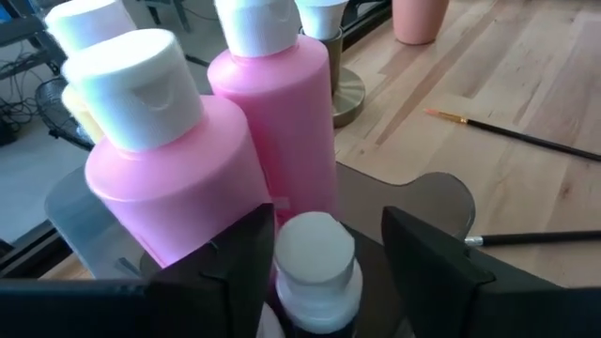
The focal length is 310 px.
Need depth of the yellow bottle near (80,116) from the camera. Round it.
Roughly 5 in.
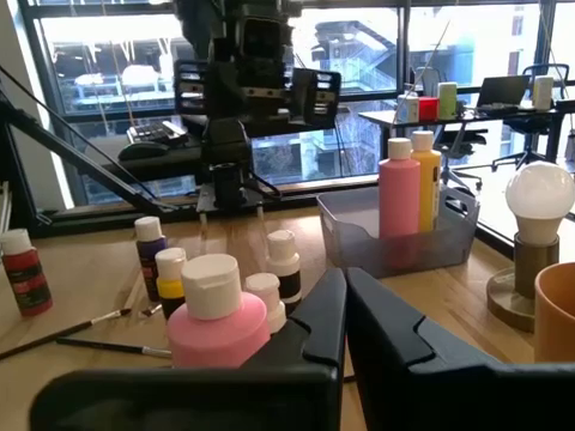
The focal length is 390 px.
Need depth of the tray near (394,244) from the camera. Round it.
Roughly 19 in.
